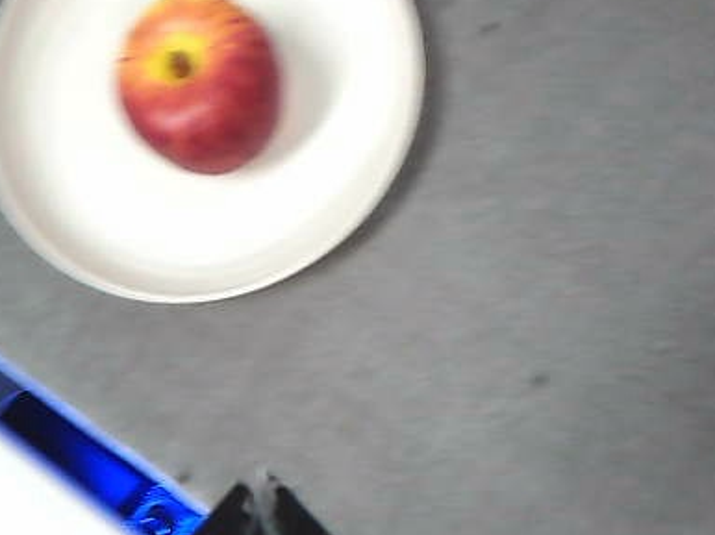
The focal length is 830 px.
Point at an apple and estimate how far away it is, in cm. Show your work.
Location: (199, 69)
Endpoints: (138, 18), (264, 144)
Span in the image = √((264 - 138)² + (144 - 18)²) = 178 px
Real span ≈ 7.1 cm
Distance = focal length · real span / span in the image = 830 · 7.1 / 178 = 33.1 cm
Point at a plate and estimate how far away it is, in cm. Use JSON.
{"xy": [139, 226], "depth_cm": 39.0}
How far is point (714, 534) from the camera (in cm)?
34.8
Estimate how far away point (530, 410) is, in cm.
36.3
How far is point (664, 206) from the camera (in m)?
0.367
